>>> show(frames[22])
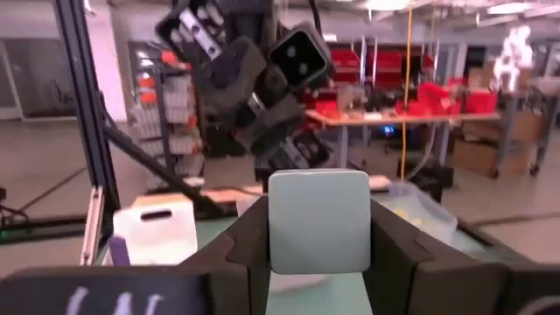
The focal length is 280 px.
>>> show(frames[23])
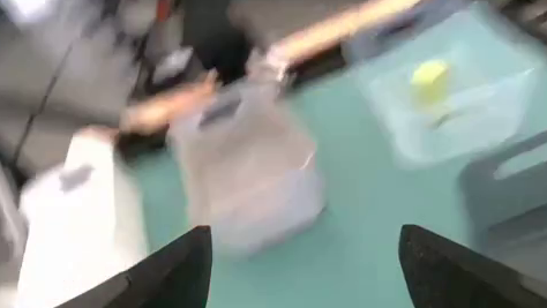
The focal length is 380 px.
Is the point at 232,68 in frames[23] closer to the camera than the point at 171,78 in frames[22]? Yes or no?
yes
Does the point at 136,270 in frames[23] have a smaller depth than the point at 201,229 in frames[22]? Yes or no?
yes
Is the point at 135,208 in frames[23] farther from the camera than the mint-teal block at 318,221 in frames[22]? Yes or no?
yes
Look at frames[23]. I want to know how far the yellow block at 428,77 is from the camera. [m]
0.38 m
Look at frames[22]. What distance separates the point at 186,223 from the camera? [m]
0.53 m
